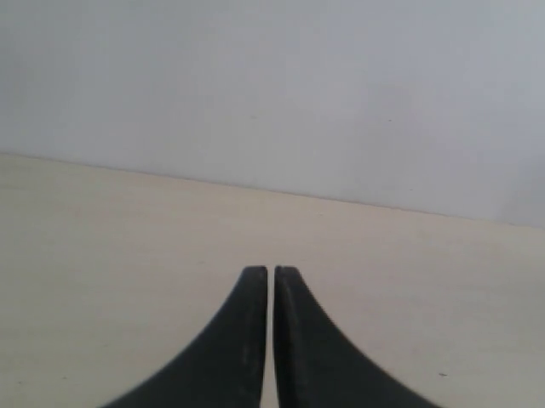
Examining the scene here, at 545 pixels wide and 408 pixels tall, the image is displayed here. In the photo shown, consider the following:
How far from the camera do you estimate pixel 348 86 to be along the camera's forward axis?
0.66 meters

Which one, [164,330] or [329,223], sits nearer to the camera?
[164,330]

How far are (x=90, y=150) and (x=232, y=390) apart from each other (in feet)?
2.12

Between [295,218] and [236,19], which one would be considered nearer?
[236,19]

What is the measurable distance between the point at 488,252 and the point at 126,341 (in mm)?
621

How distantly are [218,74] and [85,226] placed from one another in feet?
0.92

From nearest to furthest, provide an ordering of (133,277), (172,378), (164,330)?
(172,378) < (164,330) < (133,277)

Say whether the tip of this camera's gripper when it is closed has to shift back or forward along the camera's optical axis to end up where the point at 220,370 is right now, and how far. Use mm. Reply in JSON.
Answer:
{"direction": "back", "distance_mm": 52}

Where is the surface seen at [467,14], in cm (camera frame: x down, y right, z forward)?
(-25.8, 29.8, 64.0)

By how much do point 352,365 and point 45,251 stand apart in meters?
0.46

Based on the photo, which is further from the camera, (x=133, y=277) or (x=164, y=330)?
(x=133, y=277)

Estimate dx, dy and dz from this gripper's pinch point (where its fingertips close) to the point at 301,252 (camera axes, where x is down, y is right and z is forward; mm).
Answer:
(62, 40, 458)

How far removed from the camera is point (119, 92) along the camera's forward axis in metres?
0.61

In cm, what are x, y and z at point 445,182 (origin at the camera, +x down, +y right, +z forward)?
(-0.6, 33.0, 79.6)

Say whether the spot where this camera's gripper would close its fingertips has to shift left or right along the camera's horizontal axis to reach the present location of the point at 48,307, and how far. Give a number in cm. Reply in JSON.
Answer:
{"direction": "left", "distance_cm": 20.4}

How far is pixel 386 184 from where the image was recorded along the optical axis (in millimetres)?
776

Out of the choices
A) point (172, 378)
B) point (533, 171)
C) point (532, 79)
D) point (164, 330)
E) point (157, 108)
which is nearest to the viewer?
point (172, 378)

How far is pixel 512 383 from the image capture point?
1.430 feet

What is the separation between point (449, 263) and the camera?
2.158ft

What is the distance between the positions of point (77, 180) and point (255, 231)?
26.8 centimetres

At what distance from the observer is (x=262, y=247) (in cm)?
56.7

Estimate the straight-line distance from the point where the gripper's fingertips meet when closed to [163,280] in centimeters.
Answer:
36.5

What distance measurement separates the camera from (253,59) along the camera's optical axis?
24.18 inches

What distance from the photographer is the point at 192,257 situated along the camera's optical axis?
0.51 meters

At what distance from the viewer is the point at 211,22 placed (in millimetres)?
579

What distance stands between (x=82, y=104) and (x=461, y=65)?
58.8 cm

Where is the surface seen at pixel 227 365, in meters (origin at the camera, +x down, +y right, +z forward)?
(0.030, -0.007, 0.070)
